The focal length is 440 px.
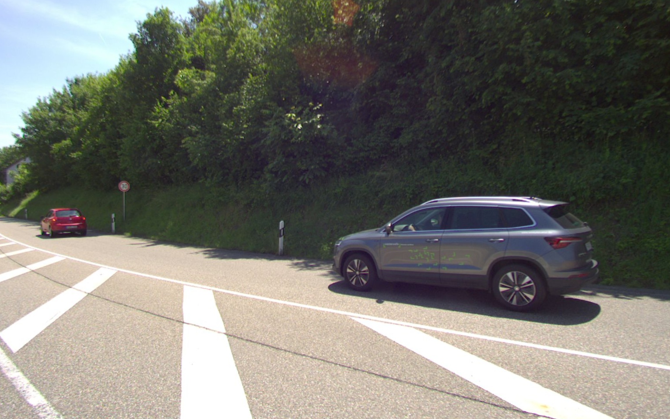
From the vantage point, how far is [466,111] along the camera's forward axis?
43.7ft

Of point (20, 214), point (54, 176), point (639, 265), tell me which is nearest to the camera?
point (639, 265)

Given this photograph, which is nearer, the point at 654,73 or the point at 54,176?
the point at 654,73

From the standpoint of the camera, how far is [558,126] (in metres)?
11.8

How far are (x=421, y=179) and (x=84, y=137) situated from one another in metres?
33.3

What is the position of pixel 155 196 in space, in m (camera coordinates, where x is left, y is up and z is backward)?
(11.20, 0.78, -26.37)

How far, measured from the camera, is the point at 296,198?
15.6 m

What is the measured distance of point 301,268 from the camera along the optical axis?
11.3 meters

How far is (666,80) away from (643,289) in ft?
22.4

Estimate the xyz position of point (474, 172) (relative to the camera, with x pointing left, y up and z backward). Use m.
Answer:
(-3.77, 0.98, -12.19)

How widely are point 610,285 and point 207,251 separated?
1324cm

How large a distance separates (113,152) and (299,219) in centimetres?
2090

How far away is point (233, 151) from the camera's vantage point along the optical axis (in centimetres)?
1859

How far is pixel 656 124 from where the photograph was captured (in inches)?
447

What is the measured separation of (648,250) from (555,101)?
6883 millimetres

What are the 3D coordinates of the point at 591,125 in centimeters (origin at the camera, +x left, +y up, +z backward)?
(-598, 191, -1065)

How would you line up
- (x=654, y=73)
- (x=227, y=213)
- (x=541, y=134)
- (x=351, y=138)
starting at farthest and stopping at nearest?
(x=227, y=213) → (x=351, y=138) → (x=541, y=134) → (x=654, y=73)

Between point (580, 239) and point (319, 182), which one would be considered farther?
point (319, 182)

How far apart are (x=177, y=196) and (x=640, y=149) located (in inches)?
811

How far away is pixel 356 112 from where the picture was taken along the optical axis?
15.3 m

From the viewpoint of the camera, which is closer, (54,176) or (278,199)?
(278,199)

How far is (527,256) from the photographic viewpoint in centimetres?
624

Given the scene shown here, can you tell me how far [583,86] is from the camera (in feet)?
35.4
